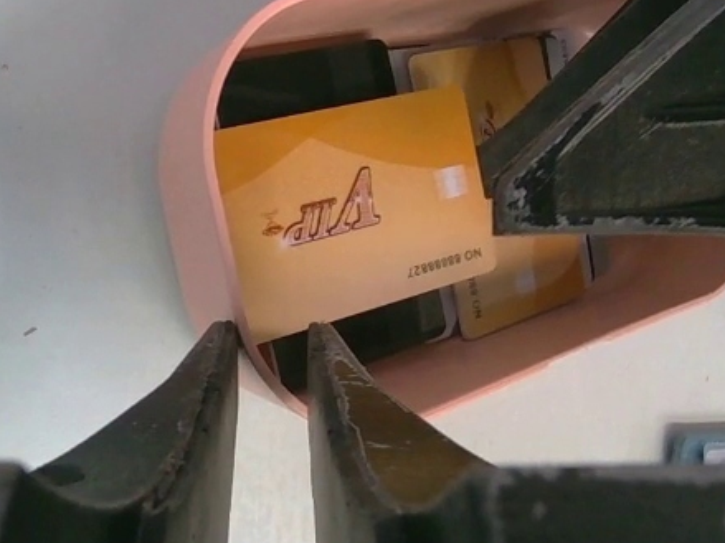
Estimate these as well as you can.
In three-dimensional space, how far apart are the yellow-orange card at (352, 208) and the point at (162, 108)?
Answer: Roughly 5.6 centimeters.
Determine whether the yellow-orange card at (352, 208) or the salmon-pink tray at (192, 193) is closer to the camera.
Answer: The salmon-pink tray.
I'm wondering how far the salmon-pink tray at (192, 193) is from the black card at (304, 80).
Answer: Roughly 5.3 centimeters.
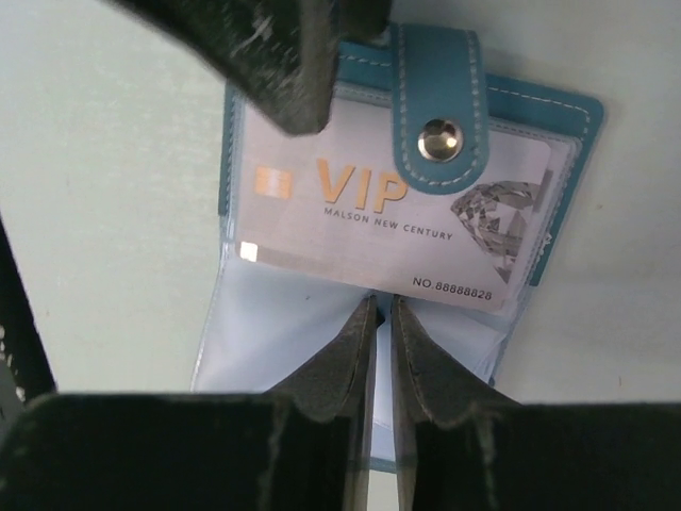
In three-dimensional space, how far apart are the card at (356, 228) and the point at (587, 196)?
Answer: Roughly 7.0 centimeters.
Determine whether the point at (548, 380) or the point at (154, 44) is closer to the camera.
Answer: The point at (154, 44).
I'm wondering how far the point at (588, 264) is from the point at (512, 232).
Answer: Roughly 3.2 centimeters.
